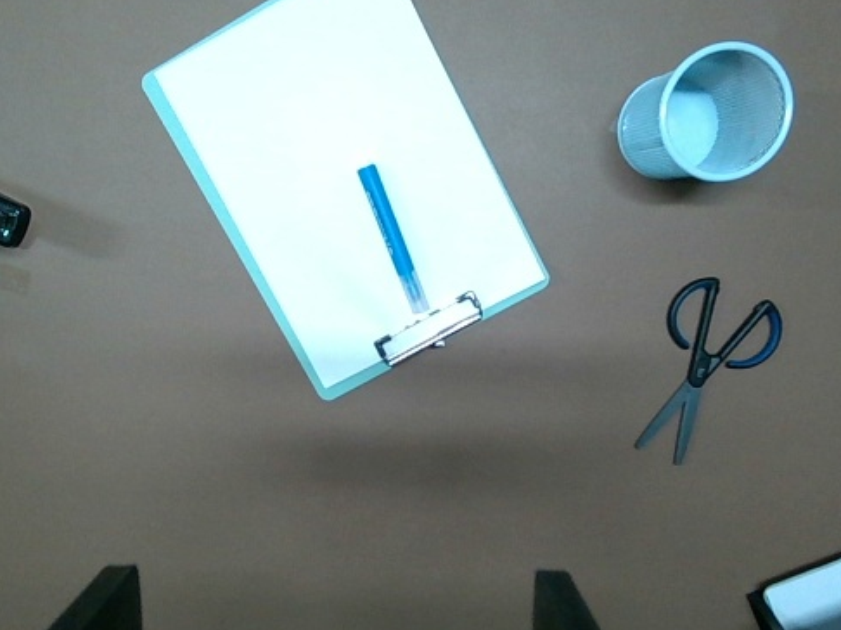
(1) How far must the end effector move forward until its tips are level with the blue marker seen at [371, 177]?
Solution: The blue marker seen at [371, 177]: 15.6 inches.
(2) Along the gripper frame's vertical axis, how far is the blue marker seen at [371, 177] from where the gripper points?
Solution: Offset is 5.9 inches up.
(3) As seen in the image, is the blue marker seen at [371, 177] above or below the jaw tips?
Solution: In the image, the blue marker seen at [371, 177] is above the jaw tips.
